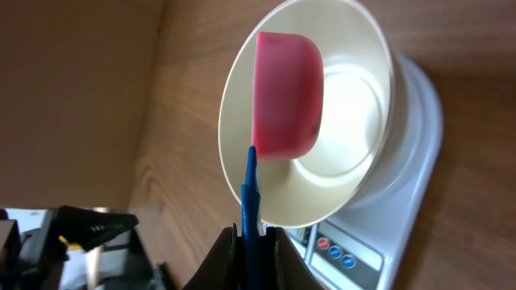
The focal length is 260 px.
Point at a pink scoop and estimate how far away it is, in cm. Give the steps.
Position in the image: (289, 75)
Edges: (286, 158), (289, 34)
Size in pixels = sqrt((289 - 286)^2 + (158 - 34)^2) = 124 px
Real size: about 6.5 cm
Depth = focal length * real size / size in pixels = 260 * 6.5 / 124 = 13.6 cm
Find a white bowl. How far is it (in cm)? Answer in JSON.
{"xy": [309, 184], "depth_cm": 23.9}
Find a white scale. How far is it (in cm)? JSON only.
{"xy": [350, 246], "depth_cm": 22.4}
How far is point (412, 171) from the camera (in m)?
0.189
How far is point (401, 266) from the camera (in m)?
0.210
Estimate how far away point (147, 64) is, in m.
0.832
